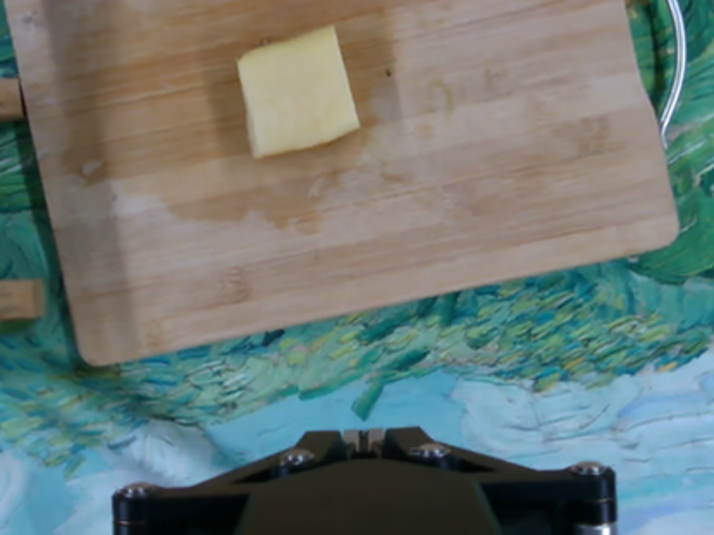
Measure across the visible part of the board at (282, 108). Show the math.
Actual size ≈ 33.2 cm
Endpoints: (39, 159), (628, 36)
Apparent size = √((628 − 39)² + (159 − 36)²) = 602 px
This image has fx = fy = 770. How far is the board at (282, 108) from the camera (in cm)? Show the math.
Depth = focal length × actual size / apparent size = 770 × 33.2 / 602 = 42.5 cm
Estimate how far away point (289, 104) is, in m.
0.405
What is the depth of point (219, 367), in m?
0.449
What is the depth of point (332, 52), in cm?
40.4
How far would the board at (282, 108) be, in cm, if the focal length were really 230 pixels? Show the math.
Depth = focal length × actual size / apparent size = 230 × 33.2 / 602 = 12.7 cm
